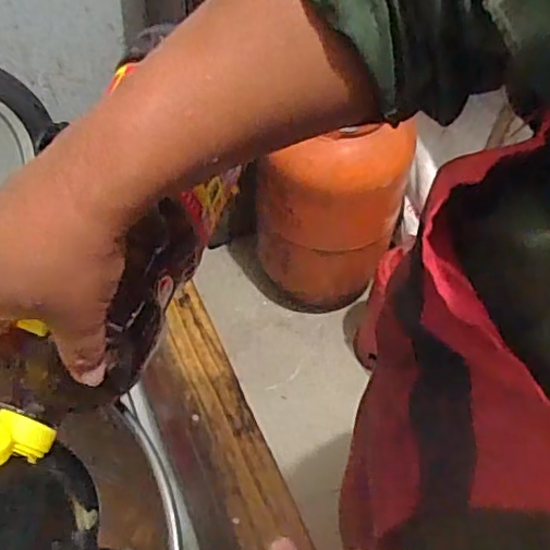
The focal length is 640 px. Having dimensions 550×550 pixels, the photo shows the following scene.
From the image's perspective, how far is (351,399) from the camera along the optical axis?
1449 millimetres

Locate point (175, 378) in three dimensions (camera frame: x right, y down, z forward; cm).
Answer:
(-15.9, 16.3, 100.2)

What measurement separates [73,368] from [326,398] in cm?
111.4

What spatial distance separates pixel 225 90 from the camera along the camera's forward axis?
0.308 metres

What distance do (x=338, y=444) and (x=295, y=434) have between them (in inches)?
3.66

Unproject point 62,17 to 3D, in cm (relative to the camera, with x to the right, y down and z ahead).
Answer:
(-45.0, -54.0, 133.5)

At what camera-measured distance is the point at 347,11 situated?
30.0cm

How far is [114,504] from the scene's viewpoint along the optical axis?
0.657 metres

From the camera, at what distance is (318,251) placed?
134.5 centimetres

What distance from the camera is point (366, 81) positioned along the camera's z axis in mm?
324

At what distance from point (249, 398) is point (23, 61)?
2.905 ft

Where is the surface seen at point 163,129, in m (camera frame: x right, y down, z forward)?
(-0.054, -0.070, 0.305)

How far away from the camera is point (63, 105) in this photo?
57.74 inches

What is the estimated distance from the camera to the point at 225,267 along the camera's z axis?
1574 millimetres

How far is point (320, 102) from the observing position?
1.071 ft
